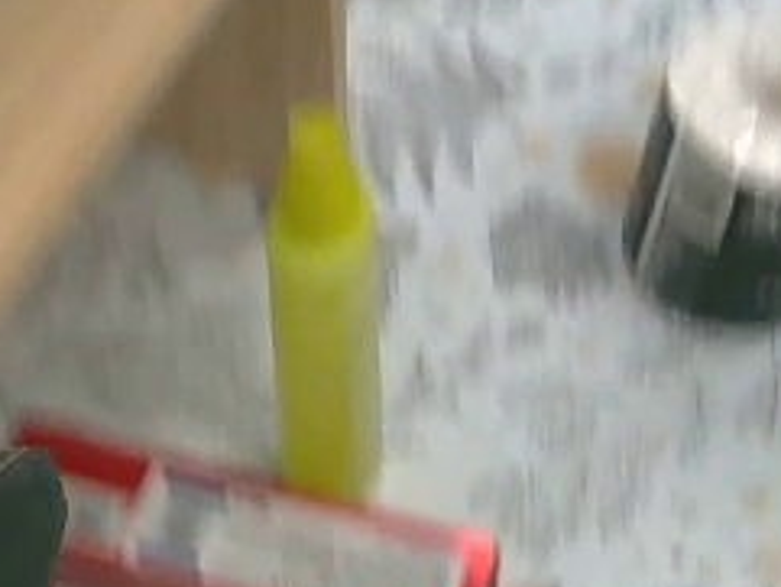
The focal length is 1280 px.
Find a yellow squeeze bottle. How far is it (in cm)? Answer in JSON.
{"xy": [322, 222], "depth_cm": 36.5}
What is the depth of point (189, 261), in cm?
56.7
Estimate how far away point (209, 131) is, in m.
0.568
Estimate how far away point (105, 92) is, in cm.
33.9
